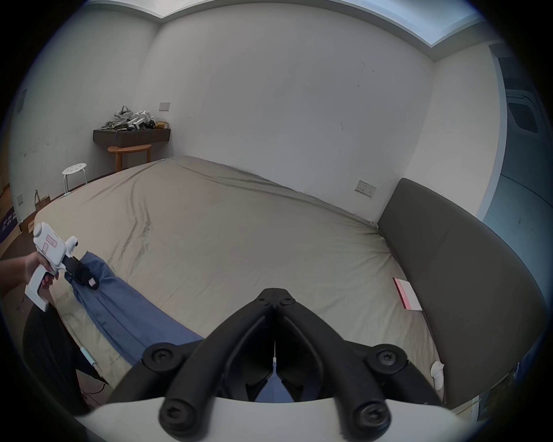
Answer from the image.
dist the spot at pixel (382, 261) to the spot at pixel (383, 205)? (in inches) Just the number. 26.7
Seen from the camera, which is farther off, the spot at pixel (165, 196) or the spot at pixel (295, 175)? spot at pixel (295, 175)
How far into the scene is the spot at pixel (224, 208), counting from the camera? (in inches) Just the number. 31.0
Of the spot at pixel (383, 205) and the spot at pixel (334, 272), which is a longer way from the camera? spot at pixel (383, 205)
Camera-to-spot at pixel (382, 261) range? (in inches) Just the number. 31.7
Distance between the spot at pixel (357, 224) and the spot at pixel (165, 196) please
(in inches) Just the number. 50.8
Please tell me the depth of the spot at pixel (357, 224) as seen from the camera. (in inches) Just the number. 45.8
